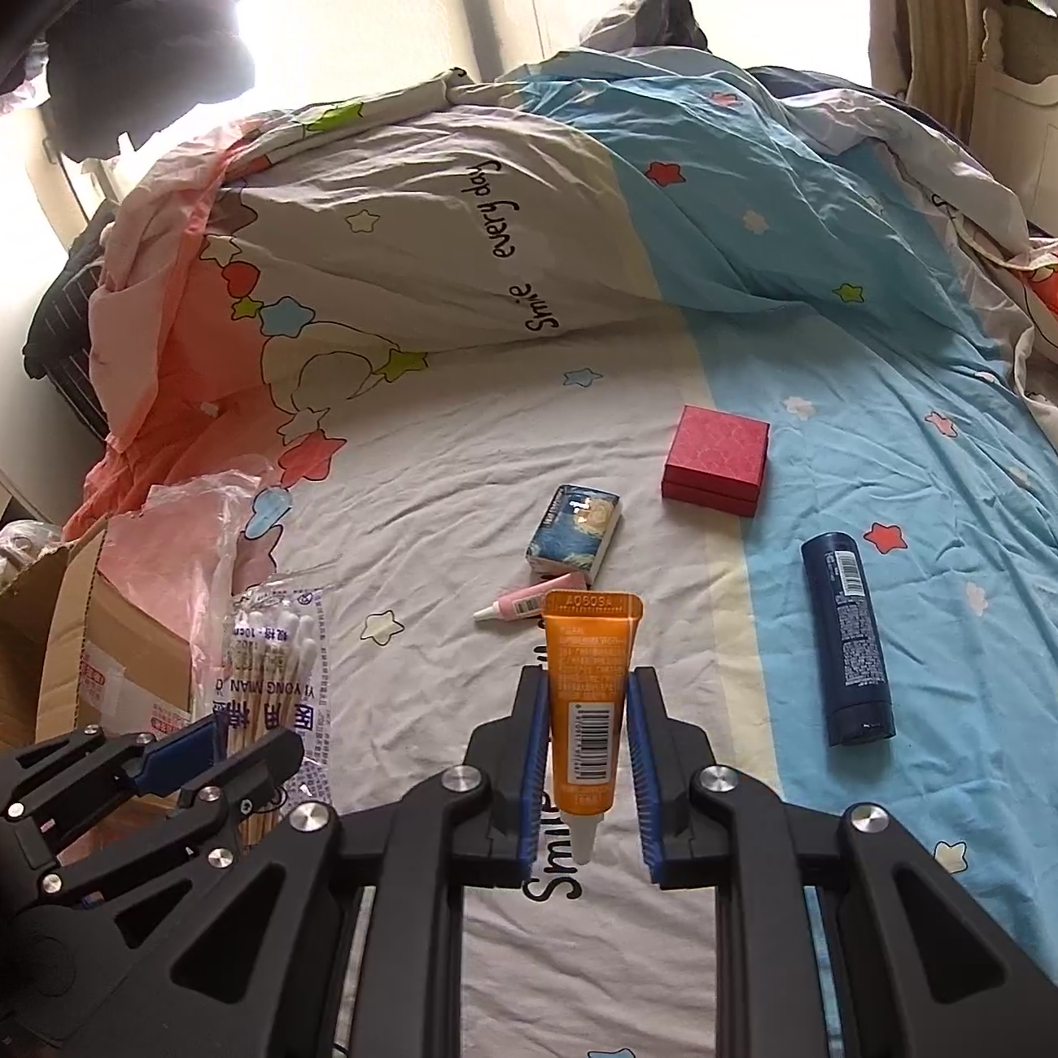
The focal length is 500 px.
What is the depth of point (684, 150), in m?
0.343
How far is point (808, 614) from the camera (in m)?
0.300
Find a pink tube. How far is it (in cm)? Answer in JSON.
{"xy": [527, 601], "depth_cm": 31.6}
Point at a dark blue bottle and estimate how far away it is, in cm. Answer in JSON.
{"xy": [858, 699], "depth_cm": 24.2}
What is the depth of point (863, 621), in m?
0.264
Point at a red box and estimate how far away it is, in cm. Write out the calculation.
Location: (717, 449)
Opposite edges: (671, 448), (763, 471)
Span in the image = sqrt((763 - 671)**2 + (471 - 448)**2) = 95 px
True span ~ 6.7 cm
Depth = focal length * true span / span in the image = 500 * 6.7 / 95 = 35.3 cm
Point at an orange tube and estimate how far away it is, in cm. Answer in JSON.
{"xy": [591, 630], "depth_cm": 11.9}
